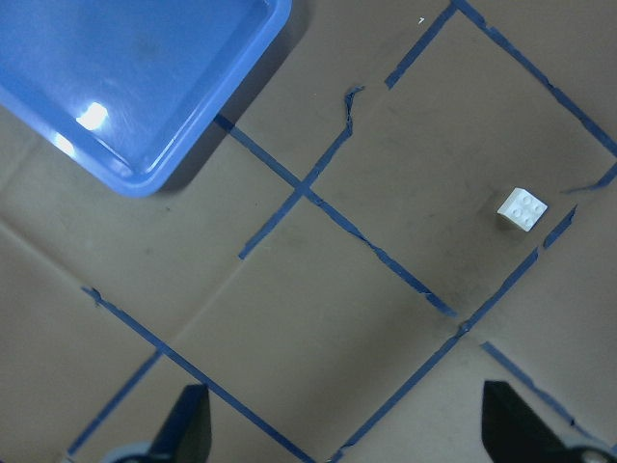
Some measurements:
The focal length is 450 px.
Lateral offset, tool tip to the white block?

Right by 0.199 m

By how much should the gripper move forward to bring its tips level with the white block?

0.293 m

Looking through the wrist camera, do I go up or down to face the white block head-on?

Up

